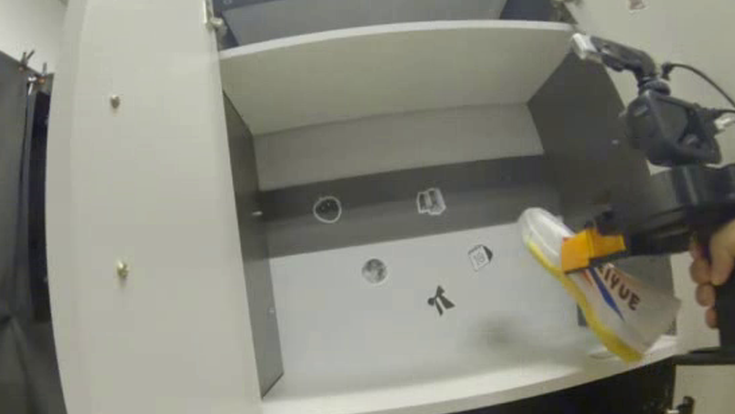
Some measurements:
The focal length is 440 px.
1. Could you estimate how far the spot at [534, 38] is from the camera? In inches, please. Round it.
22 inches.
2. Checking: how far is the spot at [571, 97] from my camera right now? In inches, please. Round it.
24 inches.
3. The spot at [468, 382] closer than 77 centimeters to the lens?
Yes.
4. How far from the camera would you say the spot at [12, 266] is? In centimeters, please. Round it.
67 centimeters.
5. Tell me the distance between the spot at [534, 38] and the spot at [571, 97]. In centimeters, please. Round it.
12 centimeters.
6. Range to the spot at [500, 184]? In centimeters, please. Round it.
68 centimeters.
